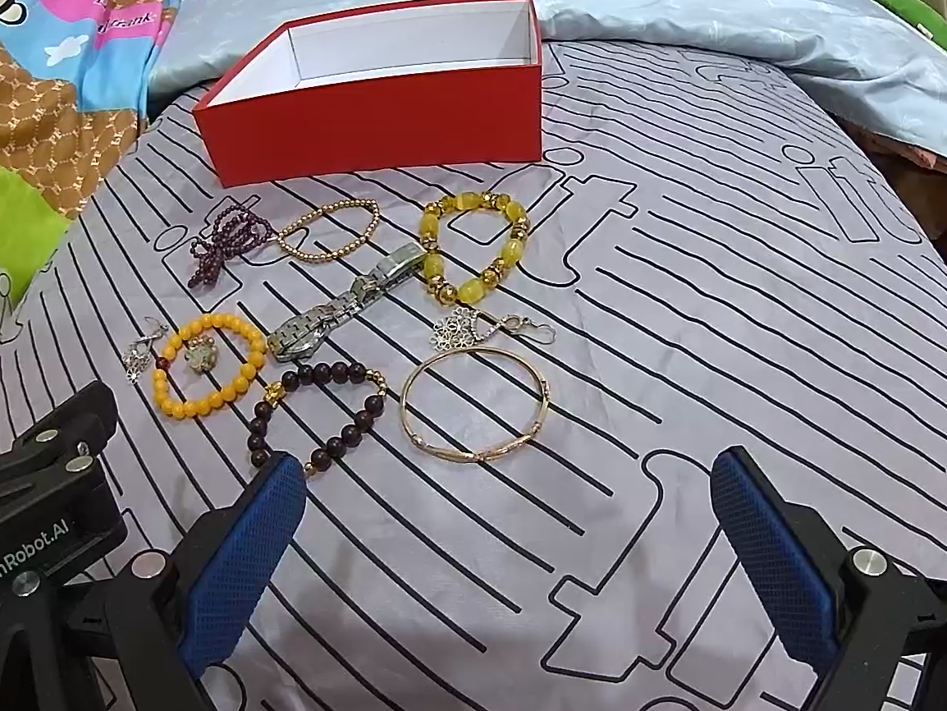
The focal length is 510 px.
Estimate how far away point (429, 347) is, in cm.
22.8
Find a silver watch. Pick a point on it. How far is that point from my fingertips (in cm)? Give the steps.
Where the fingertips would meet: pixel (511, 458), depth ≈ 12.9 cm
Silver watch: pixel (340, 309), depth ≈ 23.9 cm
Ahead = object depth − fingertip depth = 23.9 − 12.9 = 11.0 cm
Right of the fingertips ≈ -8.2 cm
Down from the fingertips ≈ -4.0 cm
Straight-line distance = √(ahead² + right² + down²) = √(11.0² + (-8.2)² + (-4.0)²) = 14.3 cm
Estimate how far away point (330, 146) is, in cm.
29.9
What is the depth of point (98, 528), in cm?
8.0
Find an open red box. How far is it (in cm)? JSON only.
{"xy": [382, 116], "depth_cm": 28.4}
